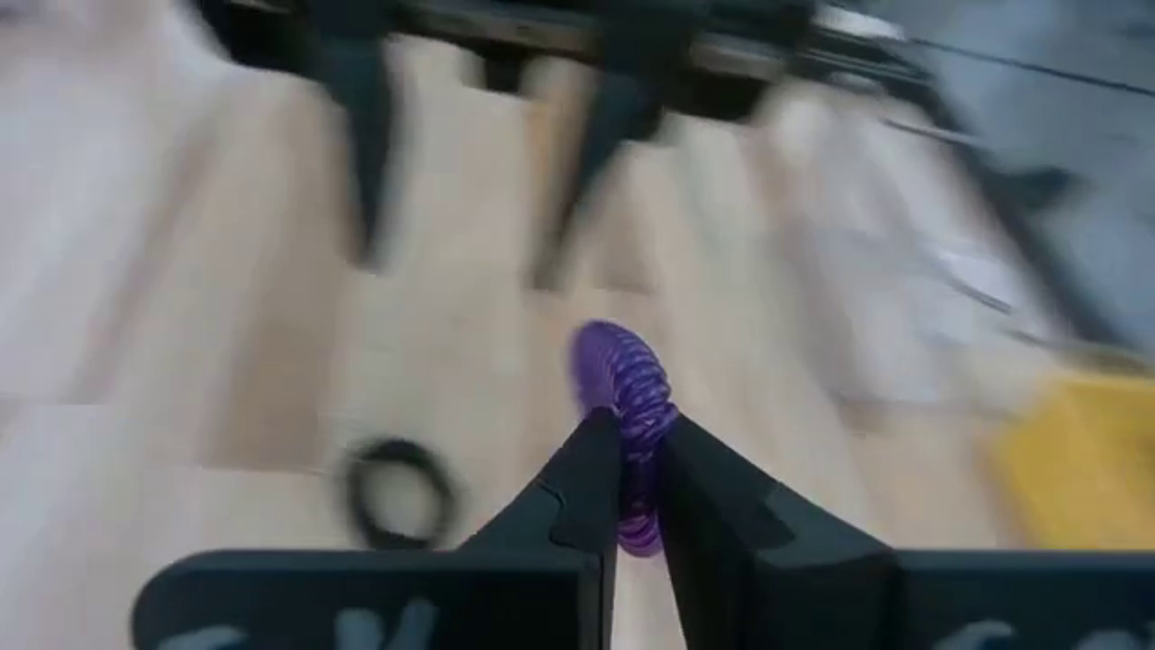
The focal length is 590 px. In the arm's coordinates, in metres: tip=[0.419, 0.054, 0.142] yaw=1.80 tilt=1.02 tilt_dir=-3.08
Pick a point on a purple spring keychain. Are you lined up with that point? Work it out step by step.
Purple spring keychain: pixel (623, 401)
Where the gripper would land if it went straight down: (635, 428)
Offset right in the picture ~ -0.005 m
Offset up in the picture ~ 0.000 m
Picture right, in the arm's axes = (cos(yaw), sin(yaw)) = (cos(1.80), sin(1.80)) = (-0.227, 0.974)
Picture up, in the arm's axes = (-sin(yaw), cos(yaw)) = (-0.974, -0.227)
Move = offset right * picture right + offset up * picture up = -0.005 * (-0.227, 0.974) + 0.000 * (-0.974, -0.227) = (0.001, -0.005) m
New position = tip + move = (0.419, 0.054) + (0.001, -0.005) = (0.420, 0.049) m
Distance to move = sqrt(0.001**2 + (-0.005)**2) = 0.005 m
Lined up (within 0.02 m)? 0.005 < 0.02, so yes
